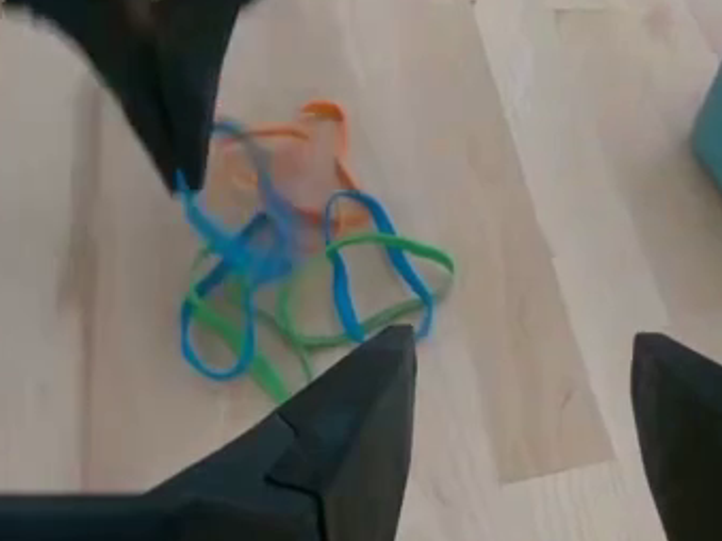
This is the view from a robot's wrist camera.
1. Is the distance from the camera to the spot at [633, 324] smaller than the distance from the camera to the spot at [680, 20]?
Yes
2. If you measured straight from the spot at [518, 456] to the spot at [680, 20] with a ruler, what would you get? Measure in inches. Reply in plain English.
It comes to 11.2 inches.
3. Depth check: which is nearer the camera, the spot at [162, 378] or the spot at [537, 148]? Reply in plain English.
The spot at [162, 378] is nearer.
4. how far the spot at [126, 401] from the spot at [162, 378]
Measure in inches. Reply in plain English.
About 0.6 inches, straight-line.
